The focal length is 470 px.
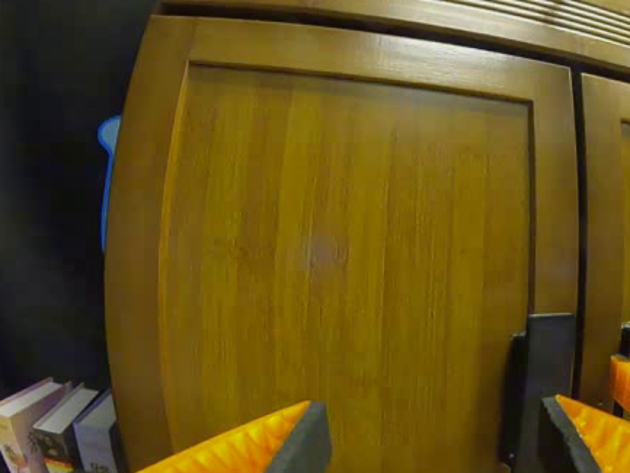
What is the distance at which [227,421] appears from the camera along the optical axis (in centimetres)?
24.4

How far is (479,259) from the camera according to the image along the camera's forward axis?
0.841 feet

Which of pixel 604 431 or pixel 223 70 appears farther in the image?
pixel 223 70

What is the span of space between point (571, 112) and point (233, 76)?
0.213 metres

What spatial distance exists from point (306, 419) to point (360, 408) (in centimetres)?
11.3

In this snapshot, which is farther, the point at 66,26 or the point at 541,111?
the point at 66,26

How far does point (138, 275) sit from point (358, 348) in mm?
126

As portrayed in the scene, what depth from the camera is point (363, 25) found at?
0.253m

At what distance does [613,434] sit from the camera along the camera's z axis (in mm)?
106

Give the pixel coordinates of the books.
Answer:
(57, 432)

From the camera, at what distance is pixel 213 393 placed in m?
0.243

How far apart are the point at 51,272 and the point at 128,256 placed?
1.658 ft

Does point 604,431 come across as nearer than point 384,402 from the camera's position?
Yes

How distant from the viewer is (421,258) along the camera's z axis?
0.254 meters

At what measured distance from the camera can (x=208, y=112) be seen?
243 mm

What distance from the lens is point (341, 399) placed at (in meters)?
0.251

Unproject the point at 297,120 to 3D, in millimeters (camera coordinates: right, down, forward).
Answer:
(-11, -71, 248)

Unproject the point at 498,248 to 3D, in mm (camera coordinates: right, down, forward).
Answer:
(106, 9, 257)
